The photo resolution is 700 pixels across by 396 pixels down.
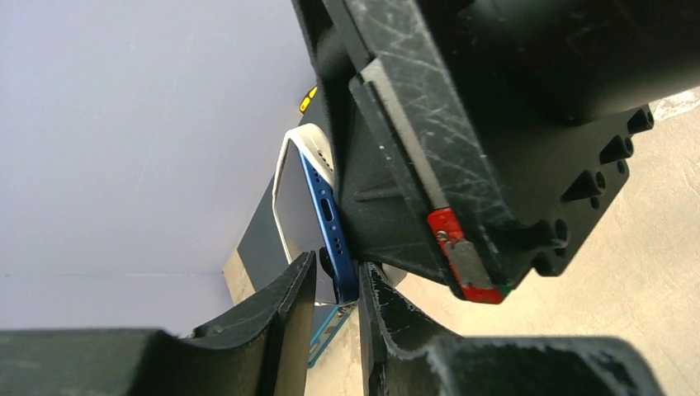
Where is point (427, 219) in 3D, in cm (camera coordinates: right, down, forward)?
(1.3, 0.3, 6.6)

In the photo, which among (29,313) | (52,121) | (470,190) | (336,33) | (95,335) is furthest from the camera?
(29,313)

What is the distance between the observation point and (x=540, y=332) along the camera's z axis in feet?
1.162

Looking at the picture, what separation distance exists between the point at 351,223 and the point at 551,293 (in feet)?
1.012

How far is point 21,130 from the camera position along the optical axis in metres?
0.495

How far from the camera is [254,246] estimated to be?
2.256ft

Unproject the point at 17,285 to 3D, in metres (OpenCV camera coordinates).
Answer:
(-0.605, 0.152, 0.629)

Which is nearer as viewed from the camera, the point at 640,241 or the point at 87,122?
the point at 640,241

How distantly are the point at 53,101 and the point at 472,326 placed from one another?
2.064ft

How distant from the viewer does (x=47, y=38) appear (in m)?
0.442

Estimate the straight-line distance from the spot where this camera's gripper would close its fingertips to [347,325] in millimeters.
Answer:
435

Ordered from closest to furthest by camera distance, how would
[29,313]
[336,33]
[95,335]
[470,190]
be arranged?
[95,335]
[470,190]
[336,33]
[29,313]

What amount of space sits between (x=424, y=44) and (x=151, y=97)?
608 mm

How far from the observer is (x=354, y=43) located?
0.069 m

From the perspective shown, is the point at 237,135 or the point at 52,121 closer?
the point at 52,121

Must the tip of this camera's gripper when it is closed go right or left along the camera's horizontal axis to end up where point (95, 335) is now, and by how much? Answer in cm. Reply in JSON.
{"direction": "left", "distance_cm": 1.7}

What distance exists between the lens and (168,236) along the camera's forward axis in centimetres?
74.1

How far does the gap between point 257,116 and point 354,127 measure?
592mm

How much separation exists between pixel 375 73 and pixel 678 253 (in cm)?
35.3

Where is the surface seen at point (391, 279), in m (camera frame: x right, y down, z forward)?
(0.014, 0.030, 0.136)

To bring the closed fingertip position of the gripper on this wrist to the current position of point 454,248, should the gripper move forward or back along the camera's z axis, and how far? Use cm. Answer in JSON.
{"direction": "back", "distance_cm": 8.6}

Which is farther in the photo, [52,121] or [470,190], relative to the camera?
[52,121]

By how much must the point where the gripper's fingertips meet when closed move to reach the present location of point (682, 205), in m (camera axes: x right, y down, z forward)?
(0.278, -0.021, 0.142)

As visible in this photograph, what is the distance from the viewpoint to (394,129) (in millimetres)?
63

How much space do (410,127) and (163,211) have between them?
744mm

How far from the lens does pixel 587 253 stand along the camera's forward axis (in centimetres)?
33.4

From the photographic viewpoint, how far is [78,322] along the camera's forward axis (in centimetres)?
63.7
